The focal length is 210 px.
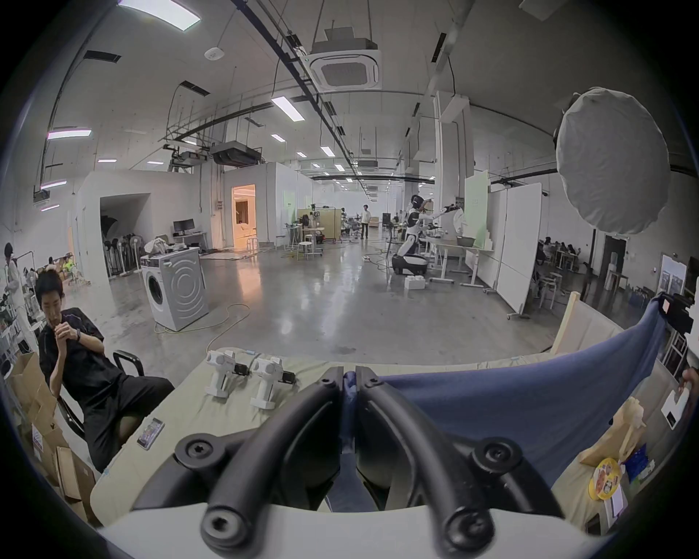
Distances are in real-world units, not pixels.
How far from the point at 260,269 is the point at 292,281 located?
48.86 inches

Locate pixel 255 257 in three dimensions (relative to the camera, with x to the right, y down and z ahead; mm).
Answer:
(-2680, -657, 5465)

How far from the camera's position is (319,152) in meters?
6.468

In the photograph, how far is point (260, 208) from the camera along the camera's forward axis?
629.2 cm

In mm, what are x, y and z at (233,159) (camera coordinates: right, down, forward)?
(-3576, -3751, 5021)

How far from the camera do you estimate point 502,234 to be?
2.758m

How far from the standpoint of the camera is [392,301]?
2843 mm

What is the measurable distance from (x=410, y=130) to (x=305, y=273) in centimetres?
573.3

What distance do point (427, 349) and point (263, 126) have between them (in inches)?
290.03

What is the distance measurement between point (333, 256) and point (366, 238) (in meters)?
1.676

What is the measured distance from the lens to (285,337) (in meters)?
1.940

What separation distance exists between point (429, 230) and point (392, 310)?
2.073 meters

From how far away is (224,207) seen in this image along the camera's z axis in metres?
6.219

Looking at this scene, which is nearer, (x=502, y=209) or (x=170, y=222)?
(x=502, y=209)

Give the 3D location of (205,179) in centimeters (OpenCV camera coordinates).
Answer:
(-479.2, -336.3, 528.8)

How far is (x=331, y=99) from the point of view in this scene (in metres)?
4.539

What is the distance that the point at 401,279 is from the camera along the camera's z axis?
382.0 centimetres

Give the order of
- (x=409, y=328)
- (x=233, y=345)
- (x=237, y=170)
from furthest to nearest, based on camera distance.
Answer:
(x=237, y=170) → (x=409, y=328) → (x=233, y=345)

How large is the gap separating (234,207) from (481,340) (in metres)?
7.681

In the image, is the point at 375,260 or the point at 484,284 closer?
the point at 484,284

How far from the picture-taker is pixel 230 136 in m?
4.854

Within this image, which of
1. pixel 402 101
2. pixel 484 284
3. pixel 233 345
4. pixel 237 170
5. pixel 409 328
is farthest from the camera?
pixel 237 170

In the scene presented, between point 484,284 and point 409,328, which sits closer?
point 409,328
